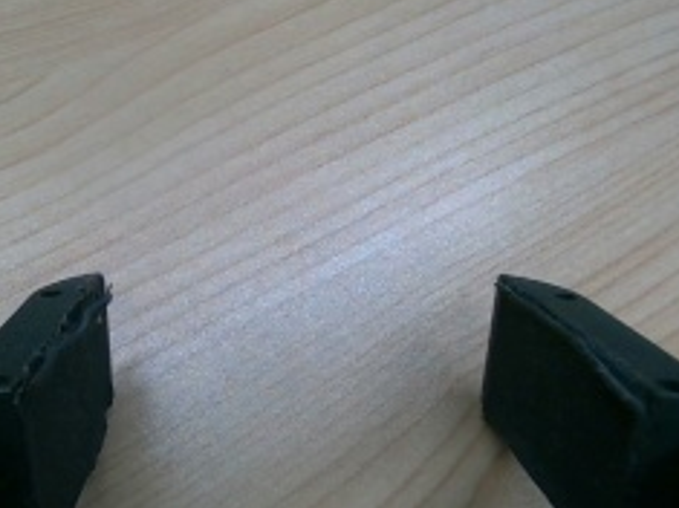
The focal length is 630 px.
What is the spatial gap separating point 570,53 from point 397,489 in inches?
4.53

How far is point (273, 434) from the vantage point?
0.335ft

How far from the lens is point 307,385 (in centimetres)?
10.8

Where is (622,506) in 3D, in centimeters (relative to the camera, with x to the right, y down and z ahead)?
(2.8, 2.6, 6.7)

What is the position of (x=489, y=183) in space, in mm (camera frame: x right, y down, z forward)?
(30, -14, 137)

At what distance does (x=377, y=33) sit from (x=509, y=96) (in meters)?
0.035

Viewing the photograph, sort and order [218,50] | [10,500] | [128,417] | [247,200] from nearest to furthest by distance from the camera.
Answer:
[10,500] < [128,417] < [247,200] < [218,50]

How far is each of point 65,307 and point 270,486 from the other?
4.4cm

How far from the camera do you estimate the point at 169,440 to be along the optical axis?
9.9 cm

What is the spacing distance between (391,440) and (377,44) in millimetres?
97

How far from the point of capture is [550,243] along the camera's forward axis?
13.1cm

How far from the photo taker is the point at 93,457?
85 mm

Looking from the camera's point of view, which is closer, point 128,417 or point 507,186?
point 128,417

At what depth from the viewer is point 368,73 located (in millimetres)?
151

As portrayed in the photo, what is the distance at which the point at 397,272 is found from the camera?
0.122 meters

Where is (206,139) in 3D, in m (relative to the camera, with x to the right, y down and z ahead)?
(-0.029, -0.025, 0.134)

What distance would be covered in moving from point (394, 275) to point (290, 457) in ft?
0.132

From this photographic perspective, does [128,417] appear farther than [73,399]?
Yes

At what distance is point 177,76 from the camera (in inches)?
5.66

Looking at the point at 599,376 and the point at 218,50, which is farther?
the point at 218,50

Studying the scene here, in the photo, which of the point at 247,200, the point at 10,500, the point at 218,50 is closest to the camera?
the point at 10,500

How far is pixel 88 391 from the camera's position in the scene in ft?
0.259
